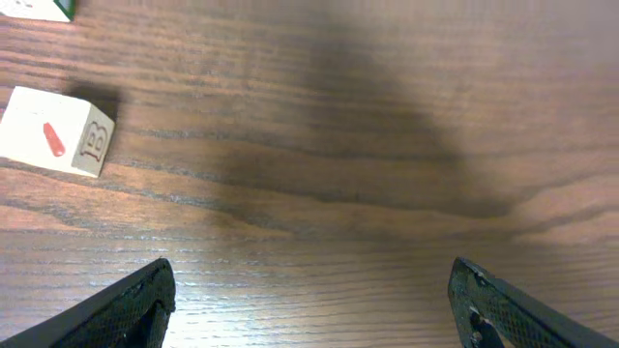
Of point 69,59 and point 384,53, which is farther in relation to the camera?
point 384,53

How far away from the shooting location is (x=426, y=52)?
0.22 meters

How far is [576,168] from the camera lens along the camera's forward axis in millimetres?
222

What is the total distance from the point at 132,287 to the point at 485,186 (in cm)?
20.7

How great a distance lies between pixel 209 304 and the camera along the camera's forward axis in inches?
6.38

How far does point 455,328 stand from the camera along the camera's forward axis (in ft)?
0.60

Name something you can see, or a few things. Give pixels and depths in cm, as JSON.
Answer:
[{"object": "pale cube", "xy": [58, 132], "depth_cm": 14.0}]

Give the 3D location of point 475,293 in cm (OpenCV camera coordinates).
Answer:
(4.5, 3.2, 8.3)

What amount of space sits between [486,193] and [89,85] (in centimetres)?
24.8

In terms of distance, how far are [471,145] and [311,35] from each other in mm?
129

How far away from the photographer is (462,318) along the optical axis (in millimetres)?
89

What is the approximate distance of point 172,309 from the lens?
96mm

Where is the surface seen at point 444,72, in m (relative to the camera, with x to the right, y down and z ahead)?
(0.096, -0.069, 0.217)

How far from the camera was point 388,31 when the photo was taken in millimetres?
216

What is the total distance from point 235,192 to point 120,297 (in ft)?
0.35

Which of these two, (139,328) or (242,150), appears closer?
(139,328)

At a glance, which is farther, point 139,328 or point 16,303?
point 16,303

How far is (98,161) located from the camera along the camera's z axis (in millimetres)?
160
